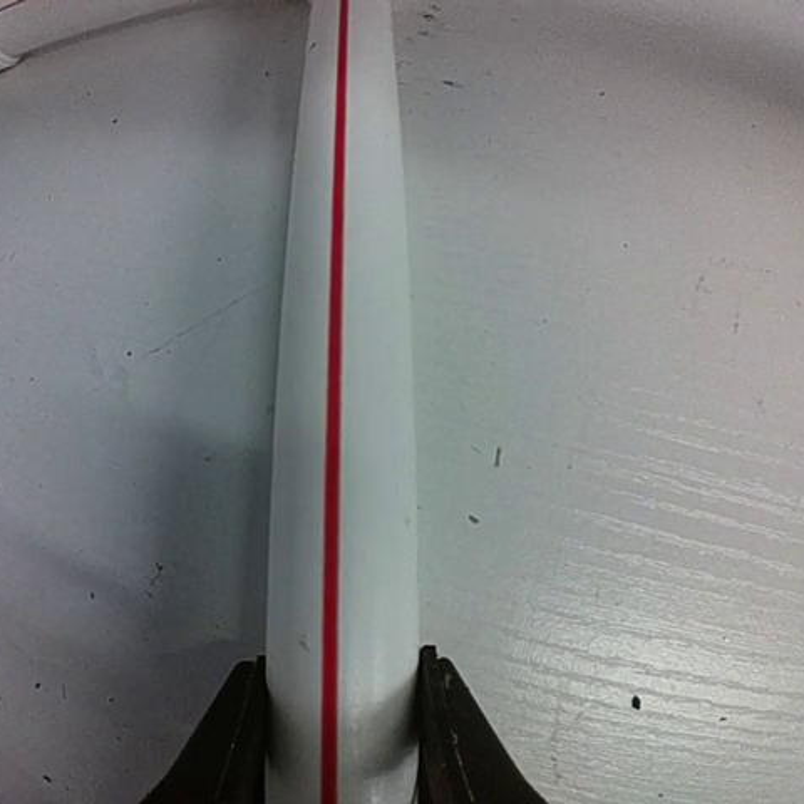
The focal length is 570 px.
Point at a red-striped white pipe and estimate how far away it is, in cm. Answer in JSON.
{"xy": [342, 610], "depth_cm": 8.6}
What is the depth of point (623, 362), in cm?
11.2
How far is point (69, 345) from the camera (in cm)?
13.2
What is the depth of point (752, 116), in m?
0.135
